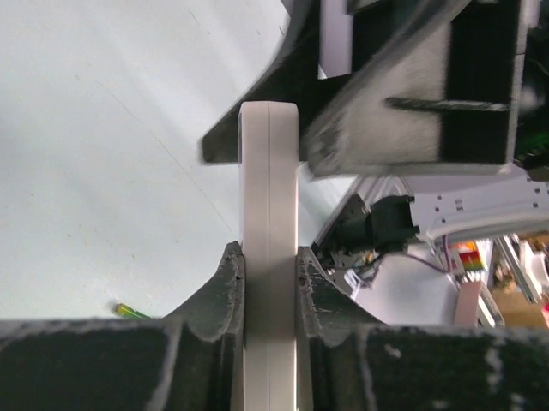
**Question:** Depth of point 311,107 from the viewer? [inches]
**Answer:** Approximately 8.1 inches.

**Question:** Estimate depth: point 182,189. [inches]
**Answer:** Approximately 18.3 inches.

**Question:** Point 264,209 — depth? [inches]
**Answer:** Approximately 4.8 inches.

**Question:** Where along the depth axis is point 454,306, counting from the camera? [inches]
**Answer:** Approximately 35.7 inches.

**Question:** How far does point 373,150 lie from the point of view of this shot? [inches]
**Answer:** Approximately 4.7 inches.

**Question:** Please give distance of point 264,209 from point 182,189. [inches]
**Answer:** Approximately 14.2 inches.

